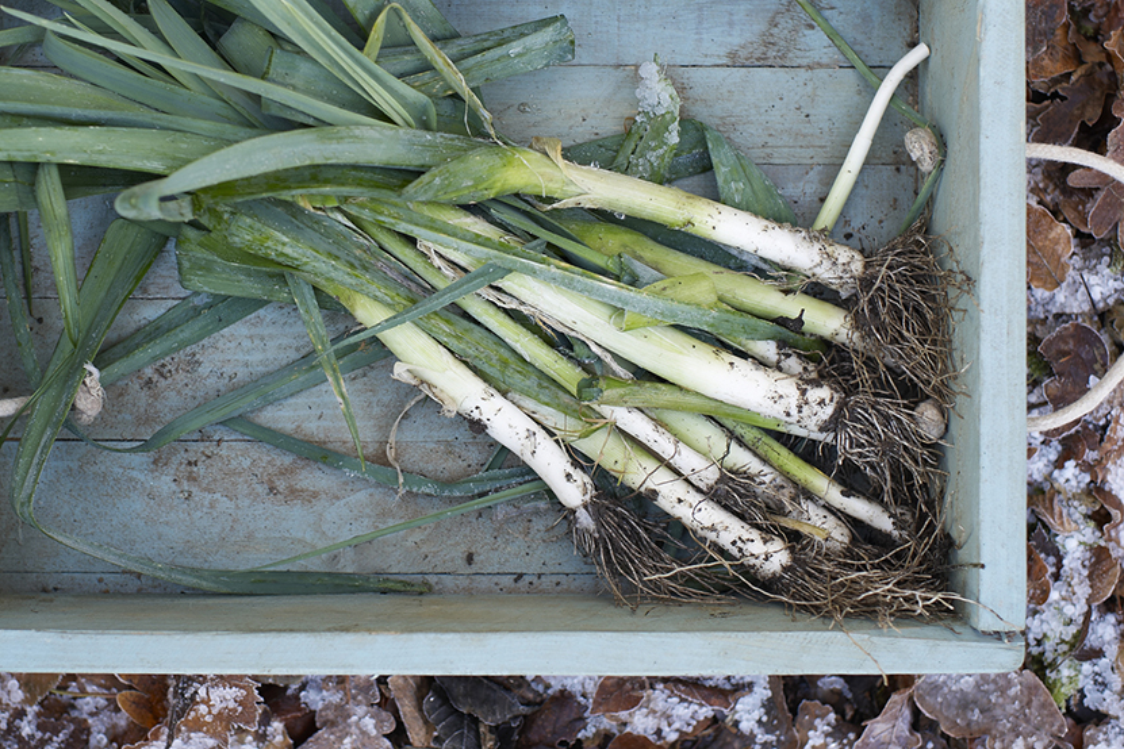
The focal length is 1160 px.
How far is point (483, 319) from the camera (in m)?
0.628
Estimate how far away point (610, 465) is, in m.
0.641
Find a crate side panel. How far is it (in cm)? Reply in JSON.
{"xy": [447, 640], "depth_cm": 59.1}
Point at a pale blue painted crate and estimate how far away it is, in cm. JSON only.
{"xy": [484, 560], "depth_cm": 67.4}
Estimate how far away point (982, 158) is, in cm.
59.7
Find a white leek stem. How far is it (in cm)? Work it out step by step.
Position in the image: (672, 495)
Edge pixels: (516, 396), (786, 569)
Size in the image = sqrt((786 - 516)^2 + (569 - 396)^2) = 321 px
Physical size ≈ 17.5 cm
Distance = focal length * physical size / size in the image = 1160 * 17.5 / 321 = 63.2 cm
